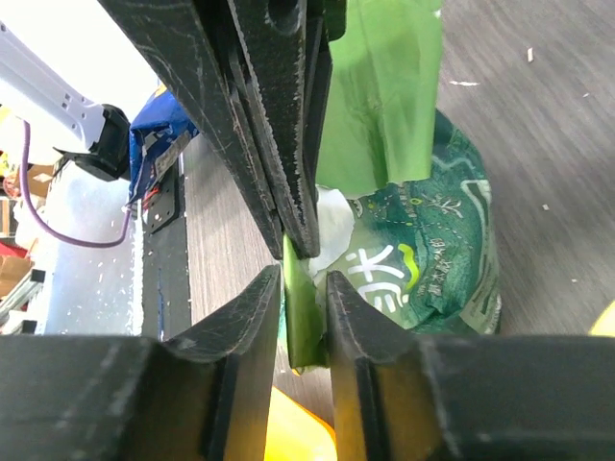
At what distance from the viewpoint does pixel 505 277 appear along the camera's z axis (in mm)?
247

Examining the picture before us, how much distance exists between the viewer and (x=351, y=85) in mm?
174

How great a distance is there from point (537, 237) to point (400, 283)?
143 mm

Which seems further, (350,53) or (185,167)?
(185,167)

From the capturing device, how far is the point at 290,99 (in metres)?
0.098

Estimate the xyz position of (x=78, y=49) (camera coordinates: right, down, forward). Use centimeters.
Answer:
(-44.0, -34.5, 71.0)

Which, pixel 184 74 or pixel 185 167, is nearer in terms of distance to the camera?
pixel 184 74

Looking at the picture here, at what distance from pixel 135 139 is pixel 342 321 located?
370mm

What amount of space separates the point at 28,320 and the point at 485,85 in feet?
2.999

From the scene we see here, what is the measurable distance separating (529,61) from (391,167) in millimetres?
193

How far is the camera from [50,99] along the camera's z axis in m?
0.396

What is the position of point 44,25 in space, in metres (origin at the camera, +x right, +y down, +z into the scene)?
(-0.469, -0.364, 0.662)

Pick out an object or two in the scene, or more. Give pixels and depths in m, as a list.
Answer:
- green pouch [423, 259]: 0.159 m

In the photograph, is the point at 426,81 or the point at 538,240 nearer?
the point at 426,81

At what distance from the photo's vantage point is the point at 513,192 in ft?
0.848

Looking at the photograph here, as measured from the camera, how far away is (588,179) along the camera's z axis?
233 millimetres

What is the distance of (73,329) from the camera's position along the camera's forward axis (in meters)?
0.647

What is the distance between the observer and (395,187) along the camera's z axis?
18.1cm
